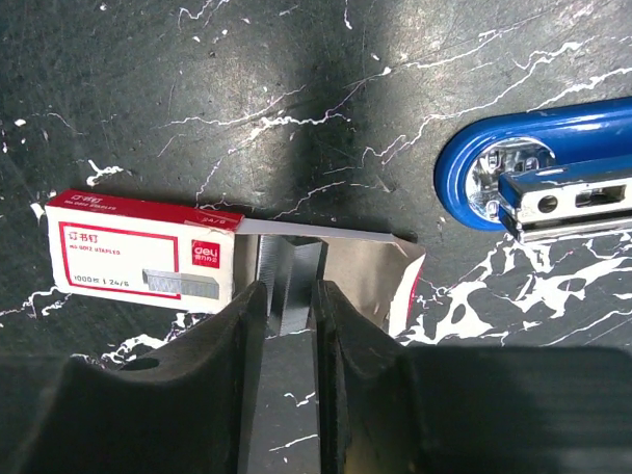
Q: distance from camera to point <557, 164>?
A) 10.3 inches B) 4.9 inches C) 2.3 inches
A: B
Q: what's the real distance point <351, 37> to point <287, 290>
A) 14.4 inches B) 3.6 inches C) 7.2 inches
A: B
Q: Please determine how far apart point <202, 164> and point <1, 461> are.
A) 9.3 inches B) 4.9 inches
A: B
